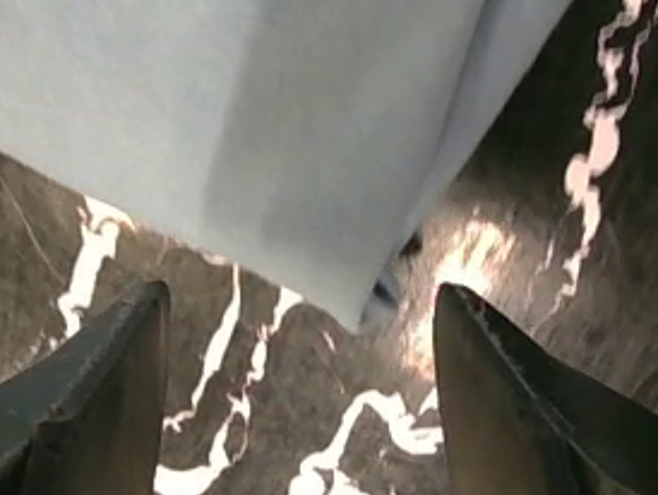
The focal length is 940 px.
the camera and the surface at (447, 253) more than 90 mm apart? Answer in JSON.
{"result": true}

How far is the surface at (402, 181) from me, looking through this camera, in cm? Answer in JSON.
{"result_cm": 16.6}

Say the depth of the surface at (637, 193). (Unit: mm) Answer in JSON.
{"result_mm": 175}

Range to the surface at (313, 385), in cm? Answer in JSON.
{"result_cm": 21.1}

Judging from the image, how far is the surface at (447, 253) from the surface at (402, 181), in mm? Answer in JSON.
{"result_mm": 29}

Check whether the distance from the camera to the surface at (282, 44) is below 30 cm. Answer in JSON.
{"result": true}

